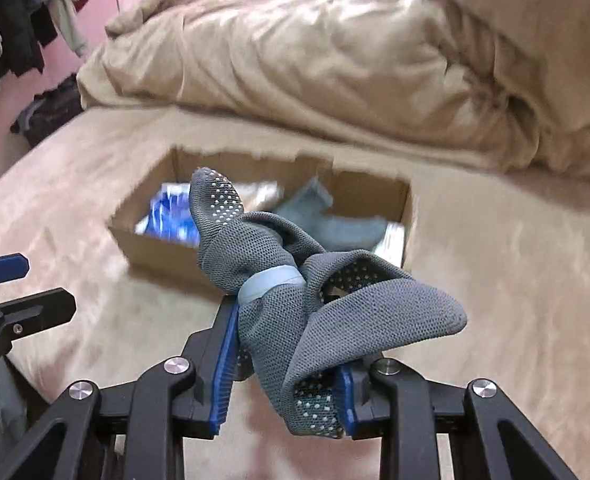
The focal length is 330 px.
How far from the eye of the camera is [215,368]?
0.275 ft

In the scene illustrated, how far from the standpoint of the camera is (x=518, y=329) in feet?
0.79

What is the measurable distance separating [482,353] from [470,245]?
126 millimetres

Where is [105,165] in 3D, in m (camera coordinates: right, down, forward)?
(-0.299, -0.115, 0.445)

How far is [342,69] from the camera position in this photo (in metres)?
0.40

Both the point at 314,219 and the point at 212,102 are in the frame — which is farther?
the point at 212,102

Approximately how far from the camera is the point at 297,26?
0.42 meters

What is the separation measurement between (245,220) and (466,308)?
233 mm

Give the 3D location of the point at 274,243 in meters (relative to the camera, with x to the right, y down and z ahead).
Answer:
(-0.008, 0.001, 0.122)

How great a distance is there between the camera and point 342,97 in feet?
1.36

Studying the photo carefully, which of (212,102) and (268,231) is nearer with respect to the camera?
(268,231)

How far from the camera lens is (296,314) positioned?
103 mm

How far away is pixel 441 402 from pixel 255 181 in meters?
0.29

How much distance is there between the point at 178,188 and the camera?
0.29 m

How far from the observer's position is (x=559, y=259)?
11.33 inches

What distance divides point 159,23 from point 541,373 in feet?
2.69

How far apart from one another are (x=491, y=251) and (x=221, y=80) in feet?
1.54

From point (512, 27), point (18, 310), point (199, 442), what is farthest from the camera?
point (512, 27)

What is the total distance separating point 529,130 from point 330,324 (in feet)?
1.57

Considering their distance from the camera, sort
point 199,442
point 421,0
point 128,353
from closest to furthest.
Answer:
1. point 199,442
2. point 128,353
3. point 421,0

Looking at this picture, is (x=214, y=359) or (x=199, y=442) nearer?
(x=214, y=359)

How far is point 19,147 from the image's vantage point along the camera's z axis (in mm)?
1246

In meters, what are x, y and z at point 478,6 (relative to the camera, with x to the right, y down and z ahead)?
(0.244, -0.296, 0.290)
